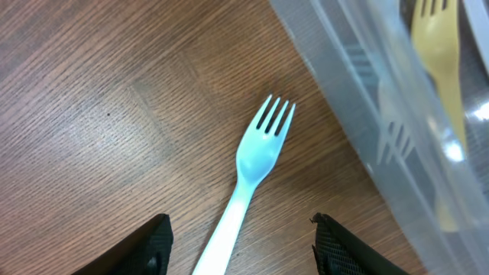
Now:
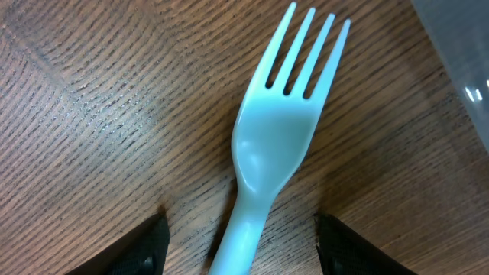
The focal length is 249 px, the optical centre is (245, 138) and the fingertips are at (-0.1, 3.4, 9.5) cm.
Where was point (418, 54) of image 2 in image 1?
[332, 119]
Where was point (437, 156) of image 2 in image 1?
[346, 173]
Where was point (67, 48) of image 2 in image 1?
[159, 99]
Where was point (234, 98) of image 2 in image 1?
[239, 132]
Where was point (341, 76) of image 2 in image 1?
[294, 126]
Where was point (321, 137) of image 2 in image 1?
[283, 156]
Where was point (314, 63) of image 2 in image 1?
[280, 119]
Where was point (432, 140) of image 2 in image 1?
[343, 164]
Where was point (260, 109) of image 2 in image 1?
[252, 139]
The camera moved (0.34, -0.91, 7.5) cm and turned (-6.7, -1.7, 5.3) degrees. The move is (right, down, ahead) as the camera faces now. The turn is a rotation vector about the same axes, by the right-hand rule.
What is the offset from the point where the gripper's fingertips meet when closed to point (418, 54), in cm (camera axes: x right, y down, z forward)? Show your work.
Same point in image 1: (332, 119)
Lens distortion: small
With the camera's turn undone = (332, 119) rotated by (6.7, 1.7, -5.3) degrees = (338, 80)
Shift in x = 338 − 418 = -80 px
Pixels from centre = 338 − 245 = 93 px
Depth = (focal length × move right − pixels from centre × move ahead) / shift = (249 × 0.34 − 93 × 7.5) / (-80) = (84.66 − 697.5) / (-80) = -612.84 / (-80) = 7.7 cm
Right of the camera = (x − centre x) × depth / focal length = (418 − 245) × 7.7 / 249 = 5.3 cm
Down from the camera = (y − centre y) × depth / focal length = (54 − 138) × 7.7 / 249 = -2.6 cm
From the fingertips = (right, down, depth) − fingertips = (5.3, -2.6, 7.7) − (-0.1, 3.4, 9.5) = (5.4, -6.0, -1.8) cm
Between the fingers? no
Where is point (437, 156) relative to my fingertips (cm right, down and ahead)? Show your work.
Same point in image 1: (346, 173)
Lens distortion: small
With the camera's turn undone = (346, 173) rotated by (6.7, 1.7, -5.3) degrees = (355, 134)
Shift in x = 355 − 437 = -82 px
Pixels from centre = 355 − 245 = 110 px
Depth = (focal length × move right − pixels from centre × move ahead) / shift = (249 × 0.34 − 110 × 7.5) / (-82) = (84.66 − 825) / (-82) = -740.34 / (-82) = 9.0 cm
Right of the camera ≈ 7.1 cm
Down from the camera ≈ 0.7 cm
From the fingertips = (right, down, depth) − fingertips = (7.1, 0.7, 9.0) − (-0.1, 3.4, 9.5) = (7.2, -2.7, -0.5) cm
Between the fingers? no
